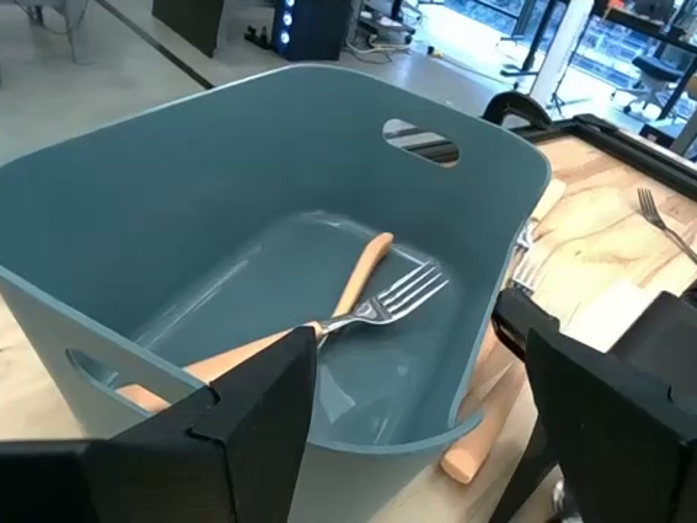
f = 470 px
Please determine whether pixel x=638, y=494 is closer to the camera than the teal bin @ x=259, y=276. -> yes
